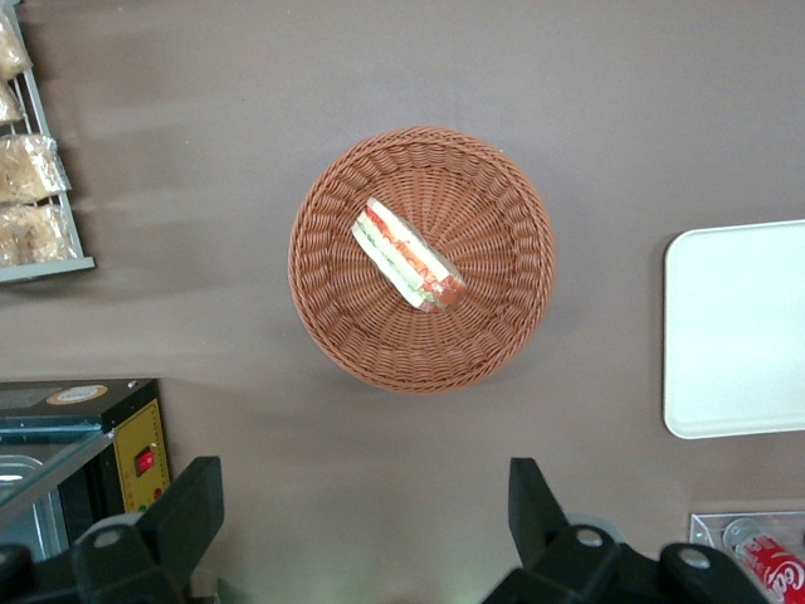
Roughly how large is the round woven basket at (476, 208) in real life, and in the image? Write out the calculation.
True span ≈ 29.2 cm
Edge pixels: (328, 354), (516, 166)
Apparent span = √((516 − 328)² + (354 − 166)²) = 266 px
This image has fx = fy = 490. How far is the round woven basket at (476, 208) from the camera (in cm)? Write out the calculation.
Distance = focal length × true span ÷ apparent span = 490 × 29.2 ÷ 266 = 53.8 cm
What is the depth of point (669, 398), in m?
0.61
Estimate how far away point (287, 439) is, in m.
0.64
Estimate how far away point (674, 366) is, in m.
0.61
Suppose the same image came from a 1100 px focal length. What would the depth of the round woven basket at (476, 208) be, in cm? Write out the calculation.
Distance = focal length × true span ÷ apparent span = 1100 × 29.2 ÷ 266 = 120.8 cm
